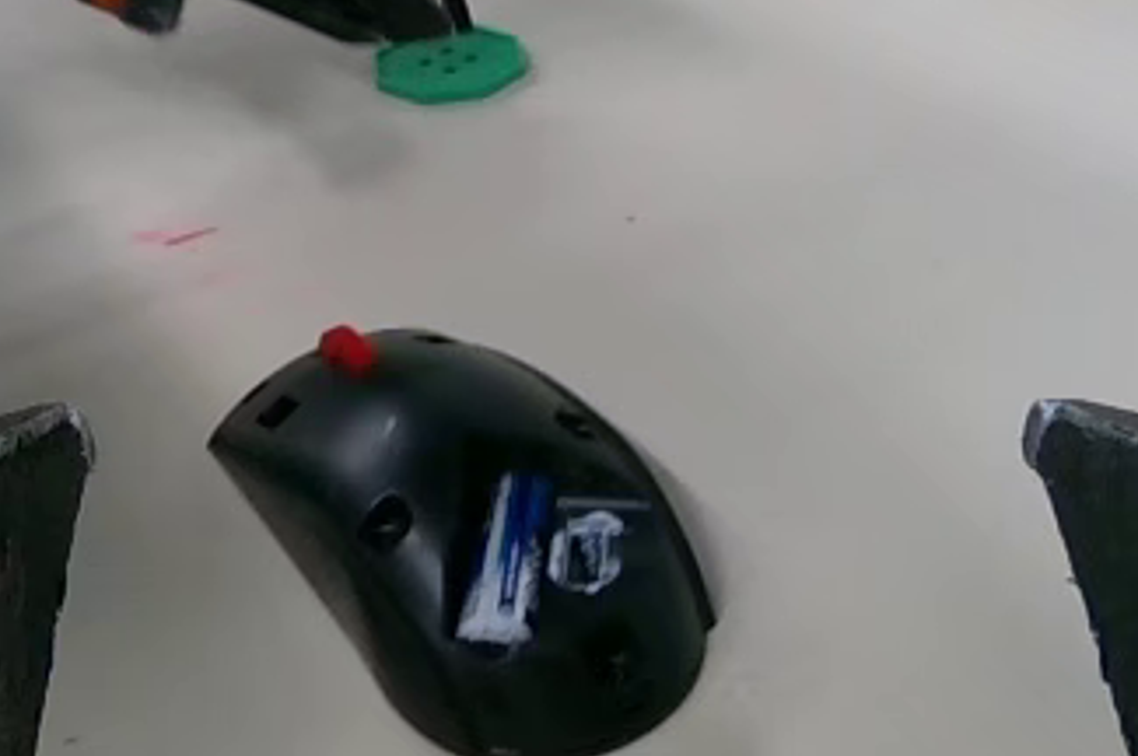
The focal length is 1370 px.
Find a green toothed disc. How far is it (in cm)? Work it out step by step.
Position in the image: (470, 64)
Endpoints: (378, 84), (526, 54)
Apparent size = sqrt((526 - 378)^2 + (84 - 54)^2) = 151 px
Physical size: about 4.6 cm
Distance from the camera = focal length * physical size / apparent size = 1370 * 4.6 / 151 = 41.7 cm
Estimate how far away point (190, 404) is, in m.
0.30
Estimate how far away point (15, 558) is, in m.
0.09
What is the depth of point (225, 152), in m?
0.39
